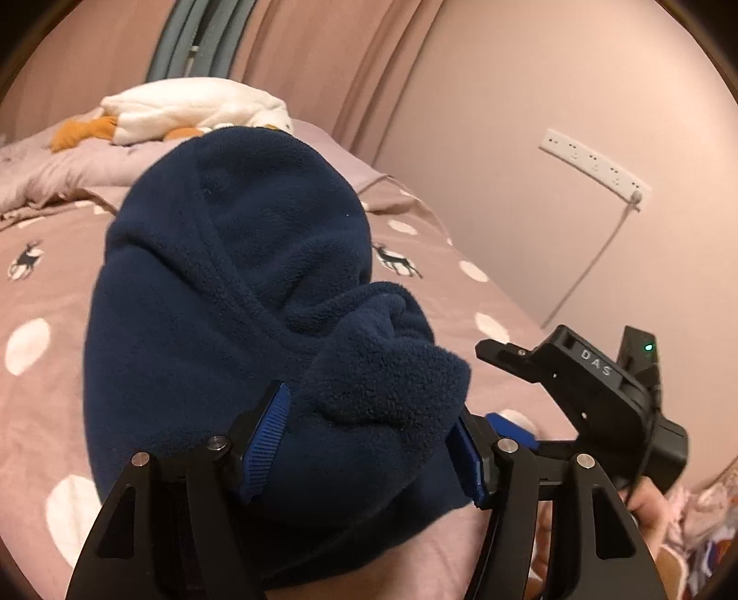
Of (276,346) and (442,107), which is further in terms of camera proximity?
(442,107)

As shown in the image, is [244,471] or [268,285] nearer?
[244,471]

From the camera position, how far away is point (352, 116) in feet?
3.947

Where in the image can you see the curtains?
[324,56]

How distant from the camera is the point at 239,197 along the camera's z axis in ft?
0.464

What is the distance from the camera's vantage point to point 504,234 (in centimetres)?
90.7

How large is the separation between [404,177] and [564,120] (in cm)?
83.4

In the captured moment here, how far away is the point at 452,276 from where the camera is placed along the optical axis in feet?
1.628

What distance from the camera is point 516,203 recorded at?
2.772 feet

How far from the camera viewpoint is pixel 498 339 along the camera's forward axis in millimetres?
394

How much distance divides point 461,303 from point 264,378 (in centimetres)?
36.8

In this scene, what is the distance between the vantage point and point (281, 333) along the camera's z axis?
13.2cm

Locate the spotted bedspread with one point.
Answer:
(41, 384)

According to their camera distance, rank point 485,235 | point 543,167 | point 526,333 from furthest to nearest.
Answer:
point 485,235 > point 543,167 > point 526,333

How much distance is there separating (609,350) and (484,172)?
77.4 cm

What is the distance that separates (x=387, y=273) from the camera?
41.5 centimetres

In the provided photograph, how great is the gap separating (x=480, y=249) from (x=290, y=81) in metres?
1.118

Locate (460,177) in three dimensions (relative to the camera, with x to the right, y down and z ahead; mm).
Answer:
(377, -577, 1031)

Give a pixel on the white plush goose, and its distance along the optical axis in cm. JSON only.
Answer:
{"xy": [194, 108], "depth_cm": 44.1}

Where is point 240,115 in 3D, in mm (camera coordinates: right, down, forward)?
(-326, -513, 535)
